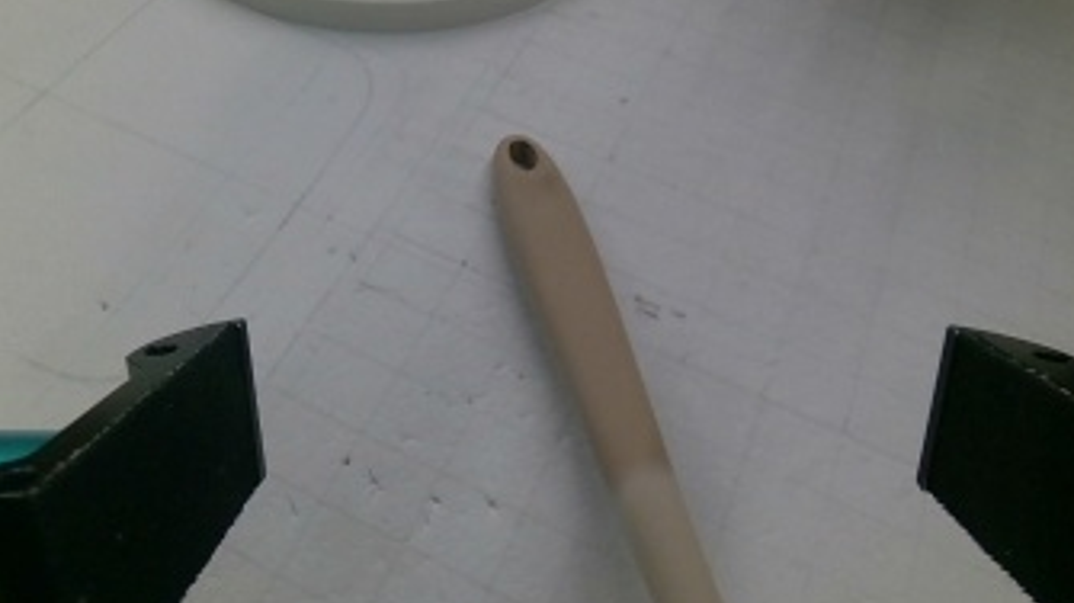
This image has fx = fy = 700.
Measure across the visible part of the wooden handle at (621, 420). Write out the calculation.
Real size ~ 1.5 cm
Edge pixels: (590, 433), (649, 409)
Size in the image = sqrt((649 - 590)**2 + (433 - 409)**2) = 64 px
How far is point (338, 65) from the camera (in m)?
0.245
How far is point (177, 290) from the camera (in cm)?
19.8
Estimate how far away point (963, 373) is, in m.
0.088
